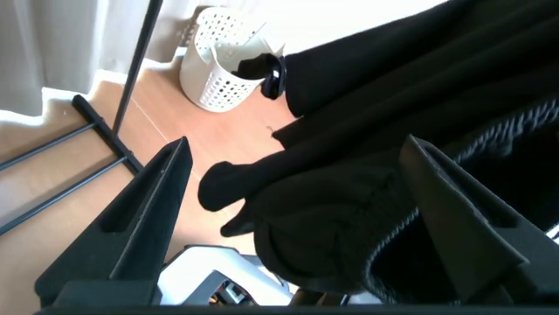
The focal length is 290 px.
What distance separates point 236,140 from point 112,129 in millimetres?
532

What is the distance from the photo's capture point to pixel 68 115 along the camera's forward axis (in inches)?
40.10

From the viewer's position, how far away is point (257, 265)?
3.031 ft

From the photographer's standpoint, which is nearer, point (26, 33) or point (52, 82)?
point (26, 33)

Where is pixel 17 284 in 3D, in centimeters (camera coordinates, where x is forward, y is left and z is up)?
(77.6, 71.5, -34.6)

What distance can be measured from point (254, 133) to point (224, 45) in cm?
44.9

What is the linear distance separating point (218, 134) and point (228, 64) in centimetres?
36.7

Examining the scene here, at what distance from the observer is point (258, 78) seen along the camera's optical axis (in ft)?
4.087

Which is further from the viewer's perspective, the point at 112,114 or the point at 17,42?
the point at 112,114

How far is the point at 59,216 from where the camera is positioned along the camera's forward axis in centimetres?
88.8

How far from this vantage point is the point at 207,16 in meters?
1.146

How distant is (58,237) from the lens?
0.866 metres

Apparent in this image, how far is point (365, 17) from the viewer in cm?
133.6

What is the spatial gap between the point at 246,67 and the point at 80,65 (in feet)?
2.144

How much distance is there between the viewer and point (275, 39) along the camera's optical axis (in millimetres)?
1409

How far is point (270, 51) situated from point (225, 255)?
0.990m

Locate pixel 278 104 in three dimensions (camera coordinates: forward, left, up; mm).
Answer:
(1669, -4, 316)

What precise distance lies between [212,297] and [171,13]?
95.8 centimetres

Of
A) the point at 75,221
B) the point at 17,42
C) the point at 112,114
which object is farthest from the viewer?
the point at 112,114

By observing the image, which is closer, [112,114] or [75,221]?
[75,221]

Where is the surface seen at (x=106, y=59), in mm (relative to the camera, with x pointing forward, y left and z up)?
(1028, 621, 360)

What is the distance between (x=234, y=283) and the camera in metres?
0.863

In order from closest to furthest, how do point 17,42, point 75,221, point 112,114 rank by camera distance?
point 17,42
point 75,221
point 112,114
